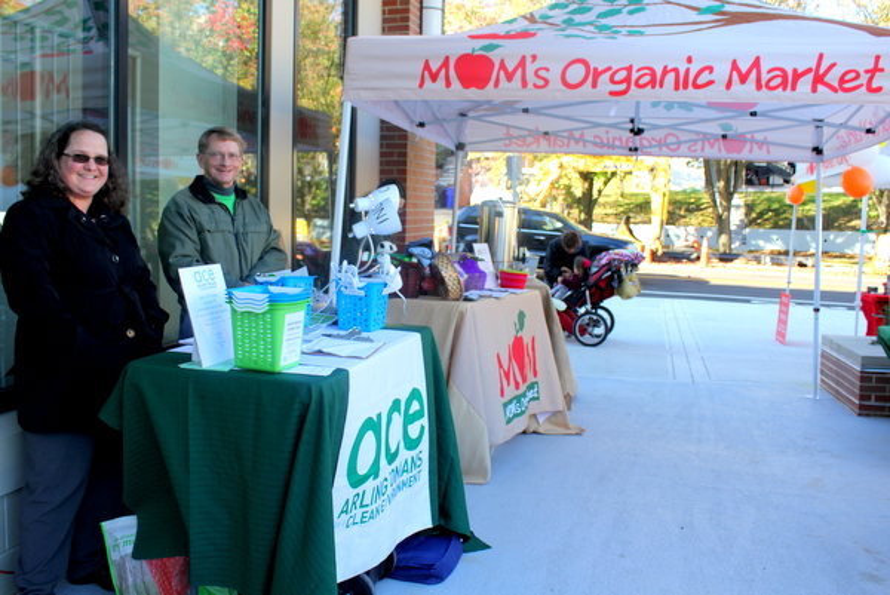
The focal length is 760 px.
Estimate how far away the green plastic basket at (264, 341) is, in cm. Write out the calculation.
Endpoints: (232, 333), (303, 333)
Real size ≈ 22.2 cm
Size in pixels = 303 - 232 = 71 px
Depth = focal length · real size / size in pixels = 760 · 22.2 / 71 = 237.6 cm
